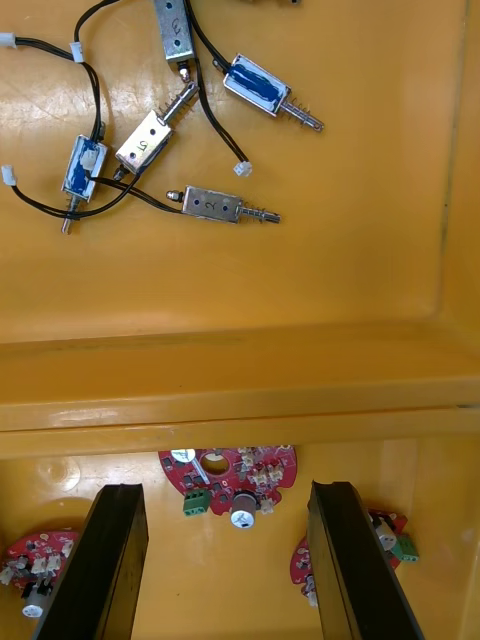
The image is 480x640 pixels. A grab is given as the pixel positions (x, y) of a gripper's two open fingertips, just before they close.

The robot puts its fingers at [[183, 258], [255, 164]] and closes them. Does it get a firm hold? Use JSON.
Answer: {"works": false, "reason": "blocked"}

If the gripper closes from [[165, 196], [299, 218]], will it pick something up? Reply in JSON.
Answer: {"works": true}

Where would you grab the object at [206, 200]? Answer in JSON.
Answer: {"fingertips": [[168, 178], [265, 245]]}

